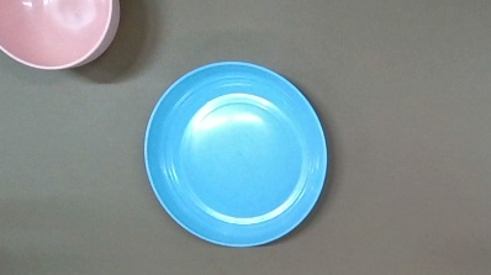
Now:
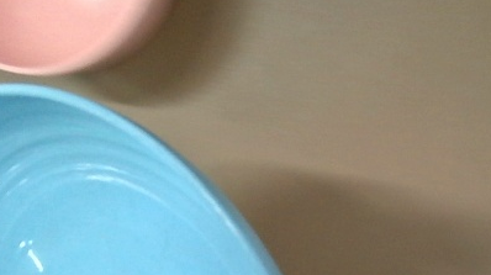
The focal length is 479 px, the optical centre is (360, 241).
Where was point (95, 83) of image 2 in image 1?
[85, 77]
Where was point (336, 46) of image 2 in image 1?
[209, 32]
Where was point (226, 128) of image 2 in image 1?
[161, 87]
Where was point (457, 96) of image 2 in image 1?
[276, 47]
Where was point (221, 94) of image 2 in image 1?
[155, 69]
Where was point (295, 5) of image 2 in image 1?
[184, 15]
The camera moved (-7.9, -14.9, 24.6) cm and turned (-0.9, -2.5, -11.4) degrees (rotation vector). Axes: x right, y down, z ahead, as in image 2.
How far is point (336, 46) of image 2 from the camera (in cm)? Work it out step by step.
Match in image 1: (209, 32)
Lens distortion: small
Without the rotation = (209, 32) rotated by (0.9, 2.5, 11.4) degrees = (275, 2)
Parallax in x = 275 − 336 = -61 px
Pixels from centre = 275 − 360 = -85 px
Depth = (focal length × move right − pixels from centre × move ahead) / parallax = (479 × (-7.9) − (-85) × 24.6) / (-61) = (-3784.1 − (-2091)) / (-61) = -1693.1 / (-61) = 27.8 cm
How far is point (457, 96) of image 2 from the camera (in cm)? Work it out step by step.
Match in image 1: (276, 47)
Lens distortion: small
Without the rotation = (276, 47) rotated by (0.9, 2.5, 11.4) degrees = (337, 28)
Parallax in x = 337 − 457 = -120 px
Pixels from centre = 337 − 360 = -23 px
Depth = (focal length × move right − pixels from centre × move ahead) / parallax = (479 × (-7.9) − (-23) × 24.6) / (-120) = (-3784.1 − (-565.8)) / (-120) = -3218.3 / (-120) = 26.8 cm
